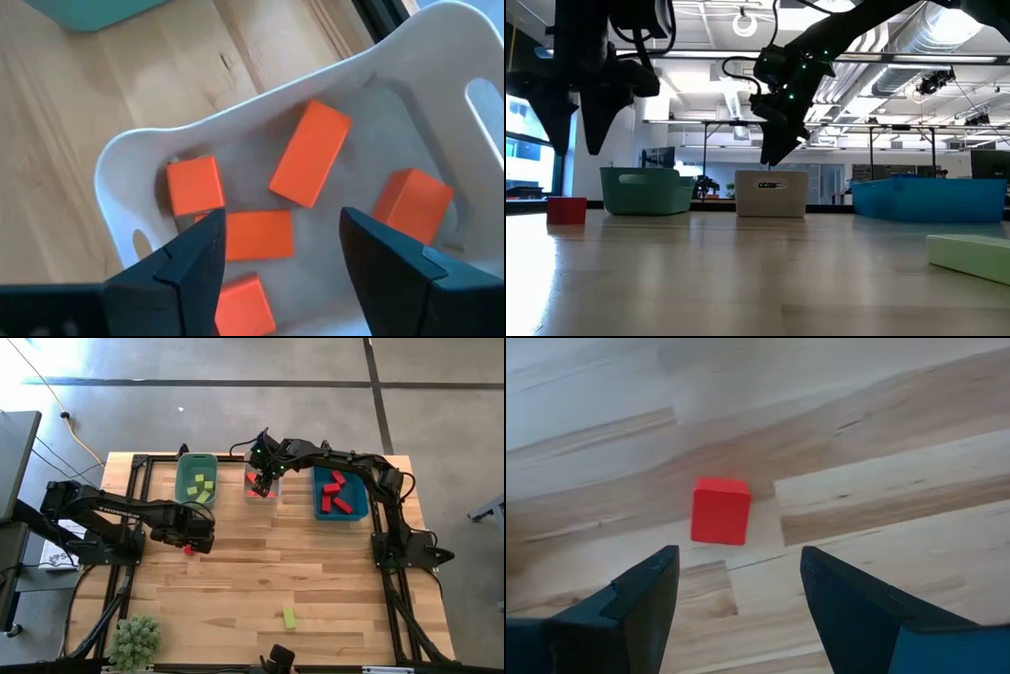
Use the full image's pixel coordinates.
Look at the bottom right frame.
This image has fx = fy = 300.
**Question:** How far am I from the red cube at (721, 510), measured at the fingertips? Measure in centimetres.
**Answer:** My estimate: 5.0 centimetres.

